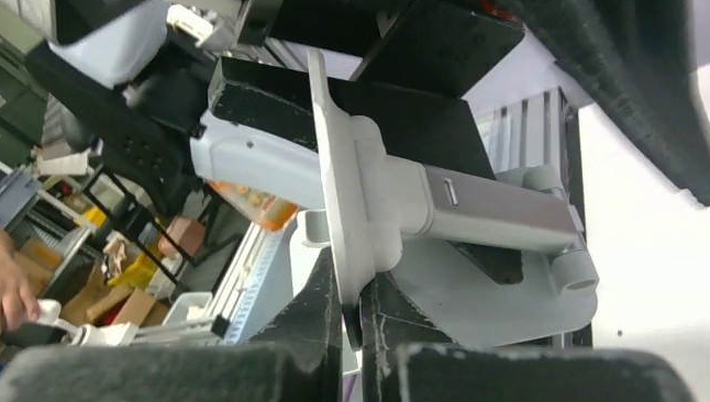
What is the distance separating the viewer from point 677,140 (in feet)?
0.355

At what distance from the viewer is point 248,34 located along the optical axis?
0.159 meters

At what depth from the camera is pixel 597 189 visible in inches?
18.57

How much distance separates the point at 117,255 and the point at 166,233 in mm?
382

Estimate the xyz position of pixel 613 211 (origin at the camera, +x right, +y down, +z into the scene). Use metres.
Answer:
(0.244, 0.010, 0.444)

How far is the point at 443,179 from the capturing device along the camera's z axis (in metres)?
0.136

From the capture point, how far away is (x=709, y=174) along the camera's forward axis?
0.359 ft

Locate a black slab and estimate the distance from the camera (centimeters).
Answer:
(265,95), 15.6 centimeters

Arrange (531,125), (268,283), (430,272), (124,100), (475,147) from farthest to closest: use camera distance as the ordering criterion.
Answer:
(268,283) > (531,125) > (124,100) > (475,147) > (430,272)

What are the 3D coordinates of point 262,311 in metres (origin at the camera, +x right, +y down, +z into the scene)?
(-0.137, 0.163, 0.700)

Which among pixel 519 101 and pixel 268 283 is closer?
pixel 519 101

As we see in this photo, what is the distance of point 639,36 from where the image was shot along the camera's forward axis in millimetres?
122

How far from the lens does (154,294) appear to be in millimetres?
2774

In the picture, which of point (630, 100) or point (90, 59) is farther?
point (90, 59)

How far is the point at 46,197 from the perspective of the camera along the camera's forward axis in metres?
3.286

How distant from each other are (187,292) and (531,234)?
284.8 cm

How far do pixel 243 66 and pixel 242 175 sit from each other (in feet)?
0.727

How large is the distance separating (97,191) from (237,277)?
6.628 feet
